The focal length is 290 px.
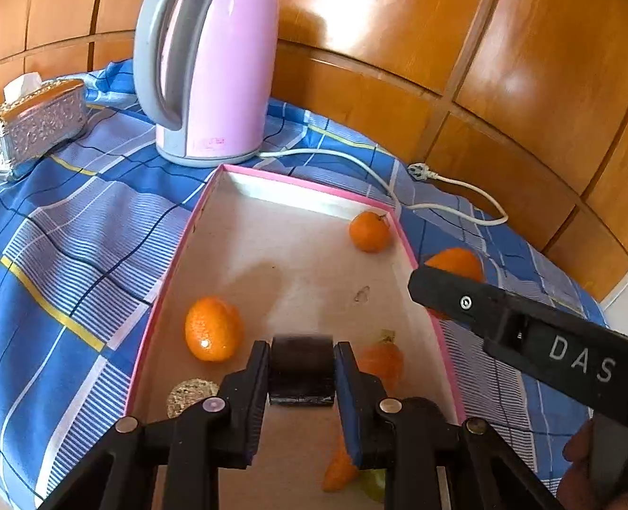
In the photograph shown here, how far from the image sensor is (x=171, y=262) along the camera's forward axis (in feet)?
0.532

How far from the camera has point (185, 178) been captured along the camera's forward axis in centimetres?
28.8

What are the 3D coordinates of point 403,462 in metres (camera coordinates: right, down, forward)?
(0.022, 0.048, 0.053)

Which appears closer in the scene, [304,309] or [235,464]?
[235,464]

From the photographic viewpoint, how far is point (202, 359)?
140 mm

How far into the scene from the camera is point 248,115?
0.303 meters

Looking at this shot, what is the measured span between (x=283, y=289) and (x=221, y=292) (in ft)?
0.154

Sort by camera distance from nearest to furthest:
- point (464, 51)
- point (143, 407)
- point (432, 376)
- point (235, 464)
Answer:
point (235, 464), point (143, 407), point (432, 376), point (464, 51)

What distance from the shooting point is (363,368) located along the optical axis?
0.159 metres

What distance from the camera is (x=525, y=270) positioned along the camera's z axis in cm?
40.1

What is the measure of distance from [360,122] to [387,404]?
1.574 feet

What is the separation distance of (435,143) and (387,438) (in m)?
0.508

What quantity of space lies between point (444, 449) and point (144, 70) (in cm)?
30.7

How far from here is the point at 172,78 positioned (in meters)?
0.232

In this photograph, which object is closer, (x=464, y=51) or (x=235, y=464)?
(x=235, y=464)

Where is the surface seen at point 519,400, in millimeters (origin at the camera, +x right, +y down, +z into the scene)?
(208, 138, 208)

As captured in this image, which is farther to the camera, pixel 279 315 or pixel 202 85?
pixel 202 85

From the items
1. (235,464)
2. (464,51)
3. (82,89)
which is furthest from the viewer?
(464,51)

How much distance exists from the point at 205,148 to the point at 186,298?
197mm

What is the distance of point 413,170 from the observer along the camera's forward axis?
19.27 inches

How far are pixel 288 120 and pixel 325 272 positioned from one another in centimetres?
32.8

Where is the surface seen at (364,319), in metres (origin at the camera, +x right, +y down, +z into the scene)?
(0.039, 0.050, 0.218)

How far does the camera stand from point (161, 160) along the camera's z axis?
0.305 metres
